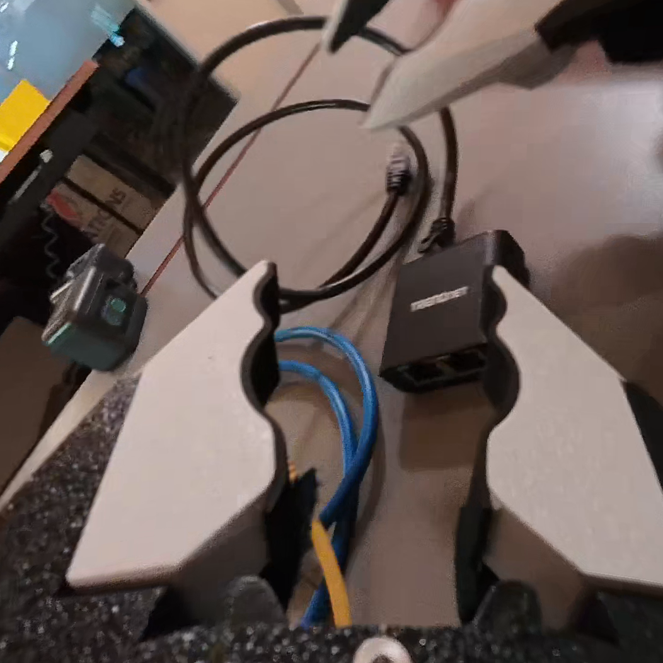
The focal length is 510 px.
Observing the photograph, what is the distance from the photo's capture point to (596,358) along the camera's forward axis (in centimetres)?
9.2

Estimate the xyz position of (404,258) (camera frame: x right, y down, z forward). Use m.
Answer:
(0.038, -0.037, 0.250)

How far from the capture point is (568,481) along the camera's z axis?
70mm

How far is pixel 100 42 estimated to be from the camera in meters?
3.611

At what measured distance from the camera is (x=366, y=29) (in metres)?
0.252

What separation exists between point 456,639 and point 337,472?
0.510ft

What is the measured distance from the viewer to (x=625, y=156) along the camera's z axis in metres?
0.183

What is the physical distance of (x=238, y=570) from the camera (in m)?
0.071

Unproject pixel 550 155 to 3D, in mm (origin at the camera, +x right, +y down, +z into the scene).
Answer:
(98, -78, 214)

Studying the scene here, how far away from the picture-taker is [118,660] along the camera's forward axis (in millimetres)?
57

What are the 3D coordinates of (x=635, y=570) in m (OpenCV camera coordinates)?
(0.037, 0.029, 0.060)

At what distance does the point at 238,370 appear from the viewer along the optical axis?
94 mm

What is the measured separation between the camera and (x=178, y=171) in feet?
13.270
